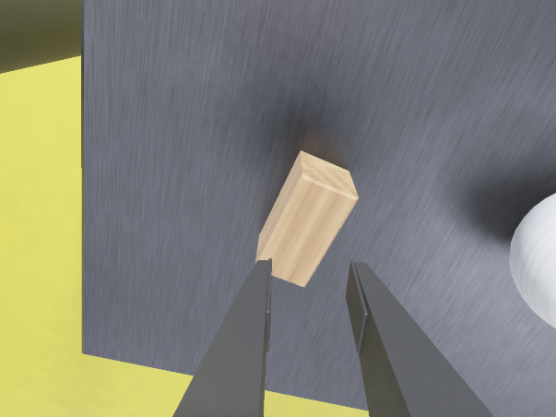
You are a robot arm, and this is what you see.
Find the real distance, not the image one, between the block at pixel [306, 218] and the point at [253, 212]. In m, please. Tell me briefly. Just about 0.036 m.
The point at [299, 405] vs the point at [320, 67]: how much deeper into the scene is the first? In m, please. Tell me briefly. The point at [299, 405] is farther by 1.101 m.
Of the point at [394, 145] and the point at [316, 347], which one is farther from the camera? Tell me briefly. That's the point at [316, 347].
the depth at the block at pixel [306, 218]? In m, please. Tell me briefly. Its depth is about 0.130 m.
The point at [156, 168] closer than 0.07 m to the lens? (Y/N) N
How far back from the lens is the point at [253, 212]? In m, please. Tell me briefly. I'd estimate 0.159 m.
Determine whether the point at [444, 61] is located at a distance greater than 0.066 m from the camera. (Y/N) Y
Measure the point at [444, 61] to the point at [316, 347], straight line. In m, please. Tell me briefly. About 0.144 m, straight-line.
